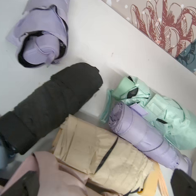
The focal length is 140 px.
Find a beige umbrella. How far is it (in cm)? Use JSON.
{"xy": [102, 147], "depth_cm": 19.1}
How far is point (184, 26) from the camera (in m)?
0.425
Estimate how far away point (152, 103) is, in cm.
24.2
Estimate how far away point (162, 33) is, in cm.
45.7
